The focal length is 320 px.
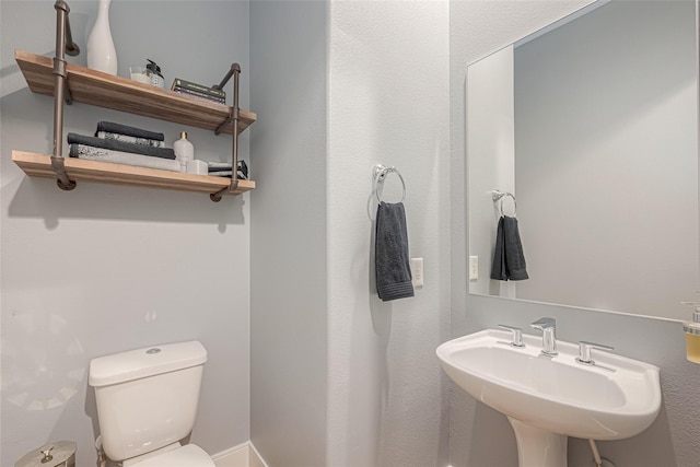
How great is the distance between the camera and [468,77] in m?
1.42

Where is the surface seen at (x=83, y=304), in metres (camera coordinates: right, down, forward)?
(-1.07, 0.29, 1.29)

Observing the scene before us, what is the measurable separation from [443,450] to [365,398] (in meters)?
0.59

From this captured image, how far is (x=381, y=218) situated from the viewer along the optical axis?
1.19m

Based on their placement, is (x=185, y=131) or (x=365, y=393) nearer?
(x=365, y=393)

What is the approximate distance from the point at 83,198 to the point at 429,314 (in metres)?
1.52

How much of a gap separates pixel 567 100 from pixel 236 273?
1.62 m

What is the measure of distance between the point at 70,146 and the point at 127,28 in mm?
646

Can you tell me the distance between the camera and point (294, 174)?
1.29 m

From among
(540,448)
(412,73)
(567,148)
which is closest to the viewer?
(540,448)

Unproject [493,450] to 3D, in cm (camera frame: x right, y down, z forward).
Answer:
(59, 88, 130)

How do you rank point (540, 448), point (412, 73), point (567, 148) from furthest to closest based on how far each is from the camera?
point (412, 73)
point (567, 148)
point (540, 448)

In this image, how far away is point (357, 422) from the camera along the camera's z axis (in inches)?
46.1

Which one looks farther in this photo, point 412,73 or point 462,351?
point 412,73

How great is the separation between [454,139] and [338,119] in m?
0.65

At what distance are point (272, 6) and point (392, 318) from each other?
150cm

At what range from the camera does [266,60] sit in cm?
153

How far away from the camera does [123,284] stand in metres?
1.36

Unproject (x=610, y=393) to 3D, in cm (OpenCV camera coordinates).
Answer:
(73, 45, 89)

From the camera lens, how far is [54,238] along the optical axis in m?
1.24

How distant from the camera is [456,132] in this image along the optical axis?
1479 mm

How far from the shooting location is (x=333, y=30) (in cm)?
110

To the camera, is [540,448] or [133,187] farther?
[133,187]
